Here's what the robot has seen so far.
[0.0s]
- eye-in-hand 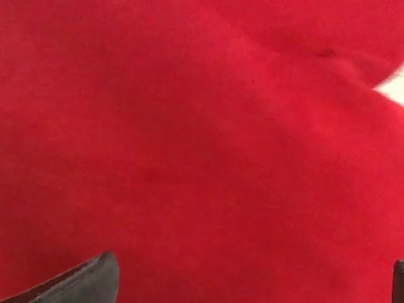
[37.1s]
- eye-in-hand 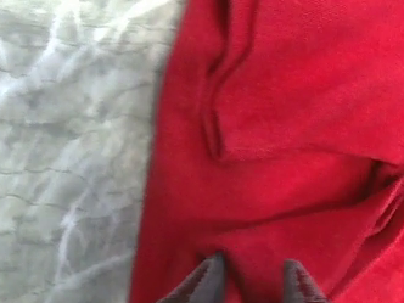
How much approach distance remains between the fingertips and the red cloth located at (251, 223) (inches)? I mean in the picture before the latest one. approximately 3.0 in
